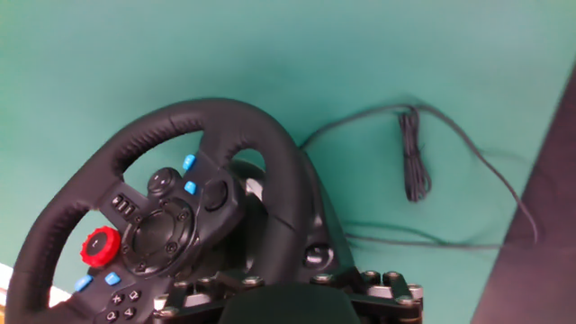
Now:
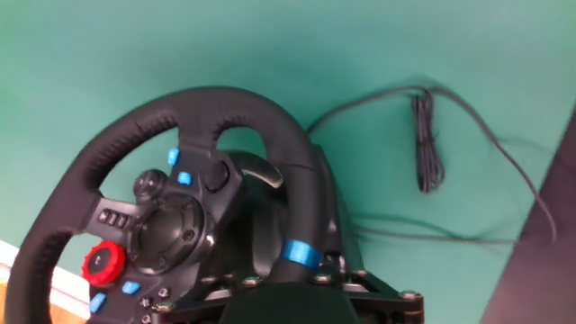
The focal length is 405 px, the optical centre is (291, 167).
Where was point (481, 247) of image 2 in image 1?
[468, 253]
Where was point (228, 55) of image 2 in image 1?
[227, 77]
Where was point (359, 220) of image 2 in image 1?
[353, 229]
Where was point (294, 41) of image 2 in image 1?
[288, 64]
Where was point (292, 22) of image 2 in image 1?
[286, 46]
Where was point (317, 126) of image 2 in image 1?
[309, 142]
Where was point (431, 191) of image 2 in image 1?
[418, 200]
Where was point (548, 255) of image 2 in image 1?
[532, 259]
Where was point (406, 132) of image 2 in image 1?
[394, 146]
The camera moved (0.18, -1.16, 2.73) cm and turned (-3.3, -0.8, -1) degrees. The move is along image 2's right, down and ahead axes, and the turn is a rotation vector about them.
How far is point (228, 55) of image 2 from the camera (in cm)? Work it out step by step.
Match in image 1: (227, 77)
Lens distortion: small
With the camera's turn undone = (227, 77) rotated by (3.3, 0.8, 1) degrees = (234, 51)
Parallax in x = 234 − 228 = 6 px, too small to triangulate
Estimated depth ≈ 44.0 cm
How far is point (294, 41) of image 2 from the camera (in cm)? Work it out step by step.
Match in image 1: (288, 64)
Lens distortion: small
With the camera's turn undone = (288, 64) rotated by (3.3, 0.8, 1) degrees = (296, 39)
Parallax in x = 296 − 294 = 2 px, too small to triangulate
Estimated depth ≈ 43.0 cm
